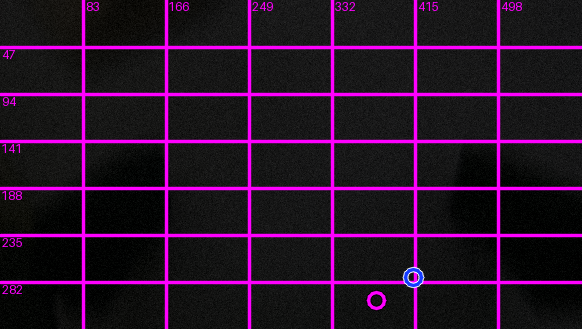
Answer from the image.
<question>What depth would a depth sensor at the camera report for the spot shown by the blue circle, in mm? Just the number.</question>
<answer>91</answer>
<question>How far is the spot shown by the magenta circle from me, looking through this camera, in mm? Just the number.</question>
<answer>88</answer>
